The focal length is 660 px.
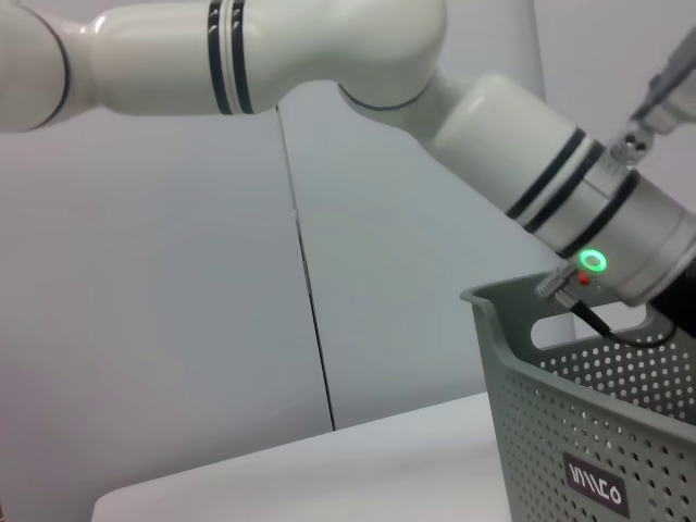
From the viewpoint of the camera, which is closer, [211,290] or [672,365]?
[672,365]

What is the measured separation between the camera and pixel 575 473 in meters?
0.40

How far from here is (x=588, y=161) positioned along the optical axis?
0.39 m

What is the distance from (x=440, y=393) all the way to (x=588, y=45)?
490 millimetres

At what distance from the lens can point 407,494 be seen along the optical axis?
62.3cm

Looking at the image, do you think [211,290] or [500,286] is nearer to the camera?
[500,286]

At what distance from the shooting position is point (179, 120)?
81.9cm

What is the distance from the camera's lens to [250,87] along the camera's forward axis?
16.10 inches

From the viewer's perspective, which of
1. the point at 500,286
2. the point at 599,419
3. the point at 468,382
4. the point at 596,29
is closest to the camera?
the point at 599,419

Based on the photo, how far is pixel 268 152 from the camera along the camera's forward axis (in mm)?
846

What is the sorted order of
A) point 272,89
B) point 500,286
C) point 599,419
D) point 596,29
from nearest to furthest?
point 599,419, point 272,89, point 500,286, point 596,29

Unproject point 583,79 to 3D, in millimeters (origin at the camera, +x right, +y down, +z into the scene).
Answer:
(283, -226, 822)

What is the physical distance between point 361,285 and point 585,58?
1.308 ft

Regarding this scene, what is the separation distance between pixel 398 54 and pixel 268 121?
485mm

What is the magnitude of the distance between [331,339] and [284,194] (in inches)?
8.08

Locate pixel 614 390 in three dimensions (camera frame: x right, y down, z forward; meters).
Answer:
(0.224, 0.111, 0.572)

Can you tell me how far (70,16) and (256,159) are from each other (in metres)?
0.27

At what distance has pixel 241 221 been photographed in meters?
0.85

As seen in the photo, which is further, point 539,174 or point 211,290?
point 211,290

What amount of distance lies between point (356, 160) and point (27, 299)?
0.44 meters

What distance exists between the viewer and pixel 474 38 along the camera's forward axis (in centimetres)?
87.5

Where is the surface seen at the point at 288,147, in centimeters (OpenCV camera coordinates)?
(-8.5, -14.9, 85.0)

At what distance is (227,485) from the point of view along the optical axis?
0.71 metres
